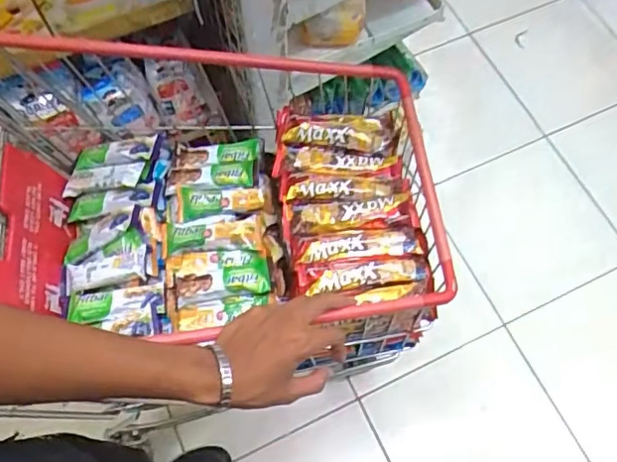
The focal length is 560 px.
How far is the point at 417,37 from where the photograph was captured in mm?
1558

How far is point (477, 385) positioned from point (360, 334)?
0.802 metres

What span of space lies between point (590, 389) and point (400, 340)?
85.5cm

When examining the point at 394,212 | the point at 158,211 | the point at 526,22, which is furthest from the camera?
the point at 526,22

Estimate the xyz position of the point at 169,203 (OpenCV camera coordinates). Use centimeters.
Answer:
(-19.8, -3.9, 79.5)

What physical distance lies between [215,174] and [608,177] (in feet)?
3.843

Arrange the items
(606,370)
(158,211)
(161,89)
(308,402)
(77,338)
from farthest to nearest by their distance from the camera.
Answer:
1. (606,370)
2. (308,402)
3. (161,89)
4. (158,211)
5. (77,338)

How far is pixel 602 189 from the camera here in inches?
59.05

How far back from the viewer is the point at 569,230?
1.480 meters

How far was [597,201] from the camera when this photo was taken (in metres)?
1.494

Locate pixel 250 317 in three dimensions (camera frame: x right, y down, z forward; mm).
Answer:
(-55, 82, 532)

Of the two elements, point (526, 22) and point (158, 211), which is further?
point (526, 22)

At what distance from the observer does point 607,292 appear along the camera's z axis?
4.591 feet

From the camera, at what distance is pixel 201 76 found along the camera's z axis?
1077 mm

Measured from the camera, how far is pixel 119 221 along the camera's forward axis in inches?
28.79

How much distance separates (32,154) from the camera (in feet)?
2.556

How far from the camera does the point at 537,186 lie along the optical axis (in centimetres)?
154.1

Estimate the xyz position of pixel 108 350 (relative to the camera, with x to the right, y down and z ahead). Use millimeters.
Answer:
(-155, 93, 436)

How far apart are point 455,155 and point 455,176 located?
61 mm

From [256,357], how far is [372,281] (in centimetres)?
21.2

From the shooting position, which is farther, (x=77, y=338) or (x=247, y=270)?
(x=247, y=270)

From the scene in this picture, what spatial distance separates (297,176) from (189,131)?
425 mm

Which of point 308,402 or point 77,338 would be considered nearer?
point 77,338
